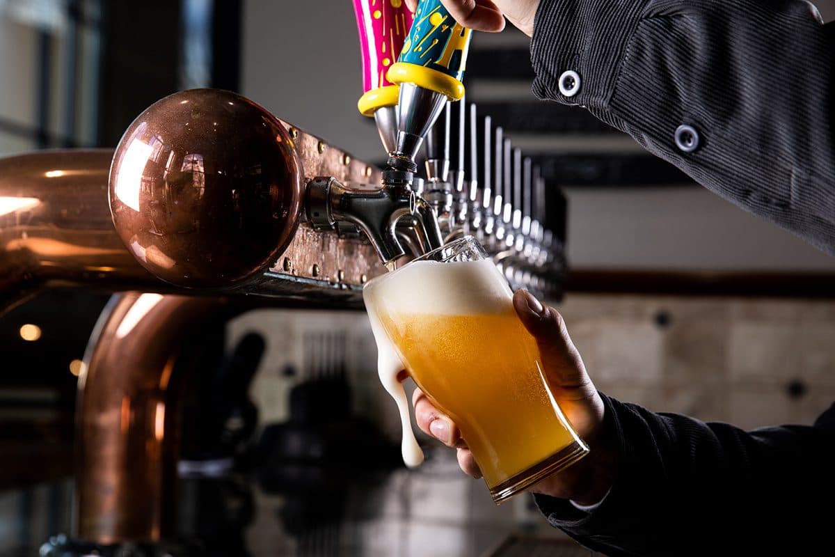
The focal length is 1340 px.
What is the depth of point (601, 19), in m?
0.713
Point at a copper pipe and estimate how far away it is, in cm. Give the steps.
Position in the image: (134, 415)
Edge pixels: (109, 543), (157, 294)
Apparent size = sqrt((157 - 109)**2 + (543 - 294)**2) = 254 px
Physical size ~ 19.7 cm
Depth = focal length * physical size / apparent size = 1340 * 19.7 / 254 = 103.9 cm
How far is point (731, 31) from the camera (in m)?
0.677
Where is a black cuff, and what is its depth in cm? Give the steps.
Position in the image: (563, 506)
Edge pixels: (560, 528), (617, 402)
Apparent size = sqrt((617 - 560)**2 + (528 - 402)**2) = 138 px
Physical size ~ 9.6 cm
Depth = focal length * physical size / apparent size = 1340 * 9.6 / 138 = 93.2 cm
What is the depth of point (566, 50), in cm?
72.8
